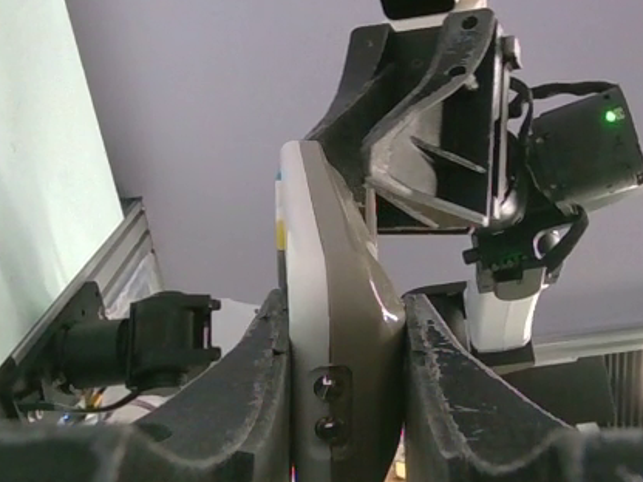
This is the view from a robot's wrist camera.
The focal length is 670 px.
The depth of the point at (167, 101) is 85.9 centimetres.
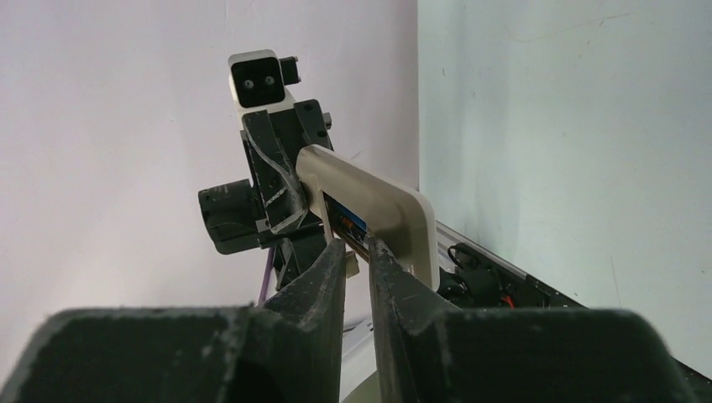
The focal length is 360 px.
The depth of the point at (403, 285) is 9.3 centimetres.
